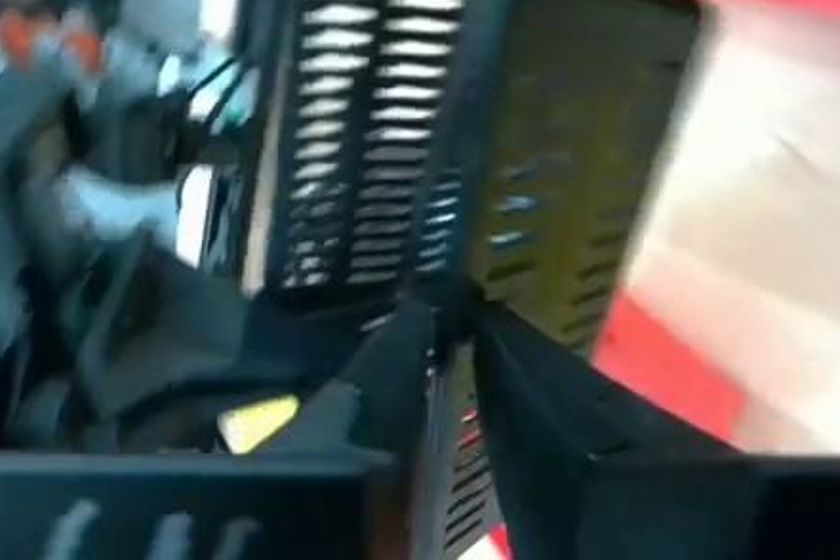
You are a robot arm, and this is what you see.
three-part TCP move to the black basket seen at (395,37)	left: 0.9 cm / up: 4.4 cm / forward: 7.3 cm
